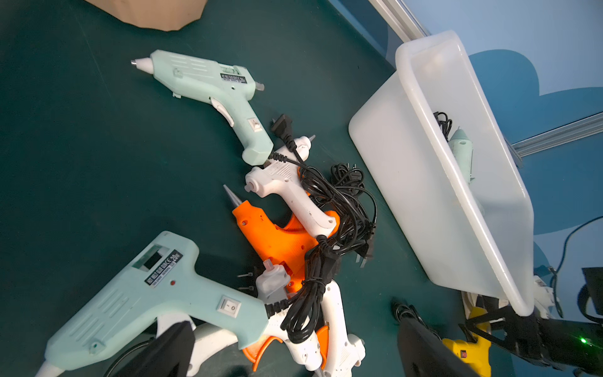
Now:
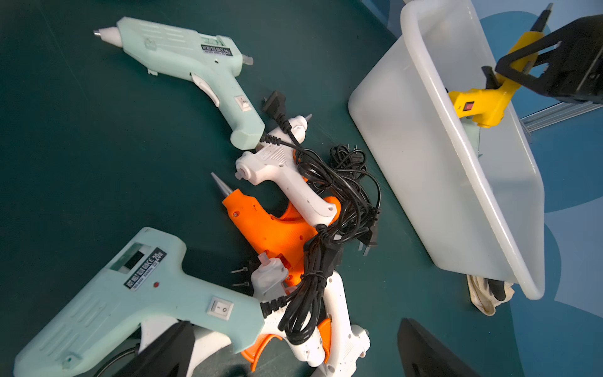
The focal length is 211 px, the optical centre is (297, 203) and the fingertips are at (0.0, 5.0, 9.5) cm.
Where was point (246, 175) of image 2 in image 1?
[255, 188]
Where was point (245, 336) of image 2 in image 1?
[250, 333]
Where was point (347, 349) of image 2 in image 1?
[343, 357]
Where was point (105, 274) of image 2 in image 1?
[129, 271]
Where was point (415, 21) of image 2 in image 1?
[408, 61]
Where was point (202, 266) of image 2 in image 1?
[212, 269]
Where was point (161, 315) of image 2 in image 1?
[175, 311]
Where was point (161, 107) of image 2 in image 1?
[182, 125]
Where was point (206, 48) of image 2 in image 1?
[225, 77]
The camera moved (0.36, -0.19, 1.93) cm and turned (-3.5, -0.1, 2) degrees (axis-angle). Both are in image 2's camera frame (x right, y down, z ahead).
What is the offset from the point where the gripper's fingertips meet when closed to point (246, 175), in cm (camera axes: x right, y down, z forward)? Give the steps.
Match in image 1: (255, 188)
Lens distortion: small
With the camera's turn undone = (255, 188) rotated by (3.5, 0.1, -2) degrees = (254, 176)
Parallax in x = 254 − 246 = 8 px, too small to triangulate
Depth ≈ 19.7 cm
Right of the camera ≈ -4.7 cm
Down from the camera ≈ -2.4 cm
From the fingertips = (right, down, depth) − fingertips = (-4.7, -2.4, 19.7) − (0.0, 5.0, 9.5) = (-4.7, -7.4, 10.2) cm
If I closed now, would that point be between the fingertips? no
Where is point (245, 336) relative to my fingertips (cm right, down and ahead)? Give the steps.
Match in image 1: (250, 333)
Lens distortion: small
With the camera's turn undone = (250, 333) rotated by (3.5, 0.1, -2) degrees = (256, 317)
Parallax in y = 317 − 336 = -19 px
Pixels from centre = 317 − 203 = 114 px
Depth = (focal length × move down − pixels from centre × move ahead) / parallax = (211 × (-0.19) − 114 × 1.93) / (-19) = (-40.09 − 220.02) / (-19) = -260.11 / (-19) = 13.7 cm
Right of the camera ≈ -3.4 cm
Down from the camera ≈ 8.1 cm
From the fingertips = (right, down, depth) − fingertips = (-3.4, 8.1, 13.7) − (0.0, 5.0, 9.5) = (-3.4, 3.1, 4.2) cm
If I closed now, would that point be between the fingertips? no
